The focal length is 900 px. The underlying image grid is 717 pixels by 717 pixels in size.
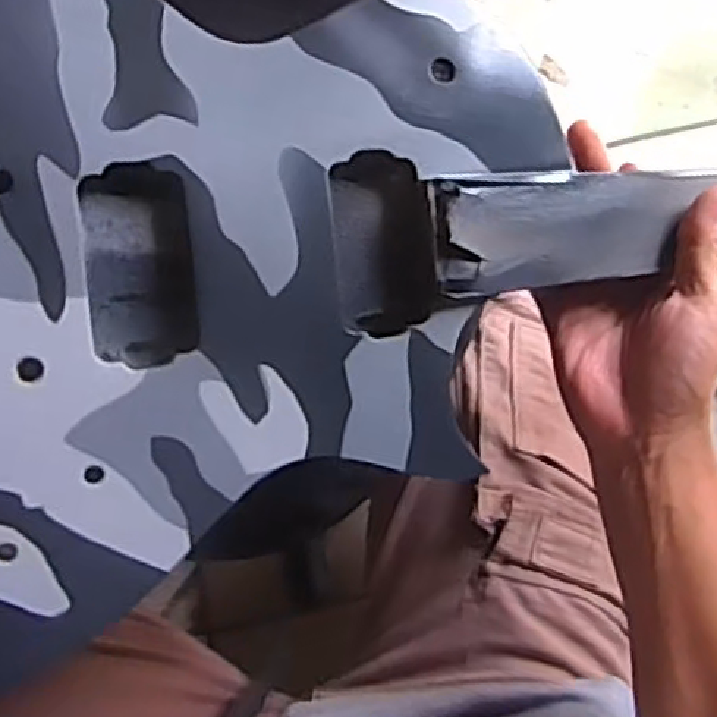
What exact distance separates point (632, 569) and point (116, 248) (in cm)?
28.7

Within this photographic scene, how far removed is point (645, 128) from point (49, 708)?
0.777 meters

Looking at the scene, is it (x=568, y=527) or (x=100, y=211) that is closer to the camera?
(x=100, y=211)

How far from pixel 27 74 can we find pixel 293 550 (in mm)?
523

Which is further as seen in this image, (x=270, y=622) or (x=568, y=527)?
(x=270, y=622)

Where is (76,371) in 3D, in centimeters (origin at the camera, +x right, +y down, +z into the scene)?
(-11.0, 0.5, 37.5)

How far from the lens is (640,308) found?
0.453 meters

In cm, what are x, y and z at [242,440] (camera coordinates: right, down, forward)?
(-4.8, 3.5, 40.0)

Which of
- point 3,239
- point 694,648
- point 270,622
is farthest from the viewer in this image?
point 270,622

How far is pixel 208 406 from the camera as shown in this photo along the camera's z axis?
39.3 centimetres

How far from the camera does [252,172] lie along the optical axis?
388mm

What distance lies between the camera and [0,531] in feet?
1.238

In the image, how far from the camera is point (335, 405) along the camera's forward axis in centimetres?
40.8

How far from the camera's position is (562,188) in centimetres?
42.5

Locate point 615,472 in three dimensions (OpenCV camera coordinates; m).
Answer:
(0.130, 0.057, 0.442)

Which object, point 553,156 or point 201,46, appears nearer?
point 201,46

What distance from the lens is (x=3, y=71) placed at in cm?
36.4

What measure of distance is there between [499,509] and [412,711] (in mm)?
132

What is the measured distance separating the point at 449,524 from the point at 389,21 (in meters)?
0.335

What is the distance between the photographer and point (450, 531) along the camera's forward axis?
60.2 centimetres

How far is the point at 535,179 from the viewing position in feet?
1.384

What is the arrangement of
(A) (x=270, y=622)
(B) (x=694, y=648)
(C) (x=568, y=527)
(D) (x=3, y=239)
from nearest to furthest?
(D) (x=3, y=239)
(B) (x=694, y=648)
(C) (x=568, y=527)
(A) (x=270, y=622)

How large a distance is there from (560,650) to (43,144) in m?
0.413
